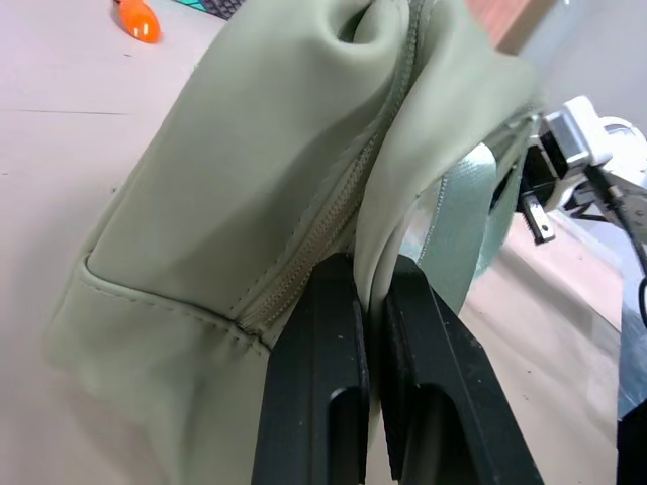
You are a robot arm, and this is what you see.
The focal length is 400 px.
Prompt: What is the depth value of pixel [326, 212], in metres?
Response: About 0.089 metres

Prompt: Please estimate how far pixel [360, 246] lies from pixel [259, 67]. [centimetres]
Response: About 4.3 centimetres

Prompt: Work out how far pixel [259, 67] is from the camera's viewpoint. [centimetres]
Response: About 8.3 centimetres

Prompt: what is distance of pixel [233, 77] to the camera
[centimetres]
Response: About 8.3 centimetres

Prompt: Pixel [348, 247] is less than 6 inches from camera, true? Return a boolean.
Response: True

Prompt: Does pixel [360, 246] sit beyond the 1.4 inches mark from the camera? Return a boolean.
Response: True

